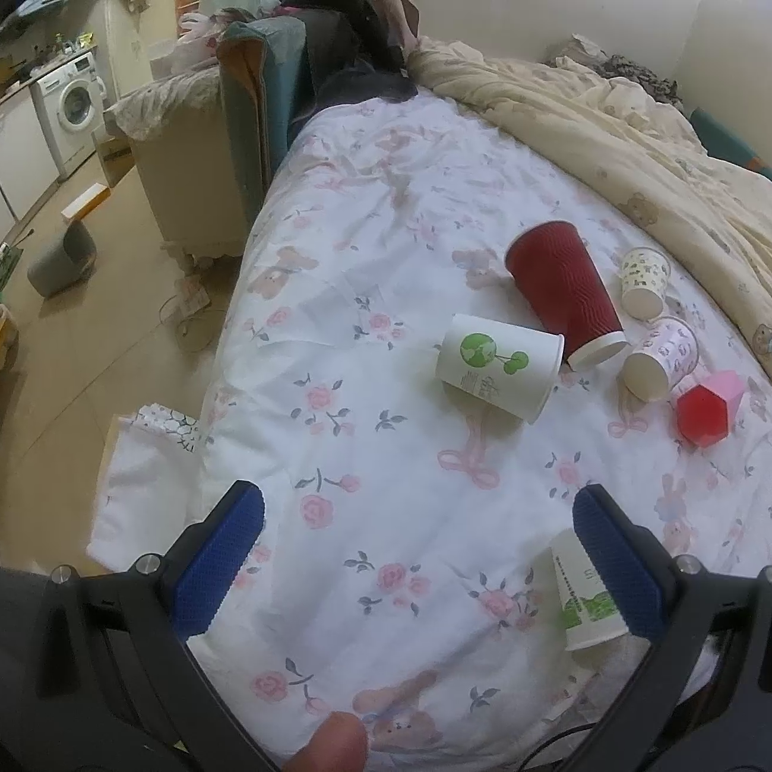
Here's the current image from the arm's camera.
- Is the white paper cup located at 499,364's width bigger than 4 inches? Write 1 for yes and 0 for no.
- 0
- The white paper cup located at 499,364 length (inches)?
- 3.2 inches
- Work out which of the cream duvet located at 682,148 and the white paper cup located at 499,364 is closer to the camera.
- the white paper cup
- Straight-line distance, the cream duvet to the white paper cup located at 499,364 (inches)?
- 40.1 inches
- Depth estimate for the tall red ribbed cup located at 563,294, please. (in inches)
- 11.7 inches
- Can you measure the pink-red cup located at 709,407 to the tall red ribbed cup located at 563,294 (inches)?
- 7.5 inches
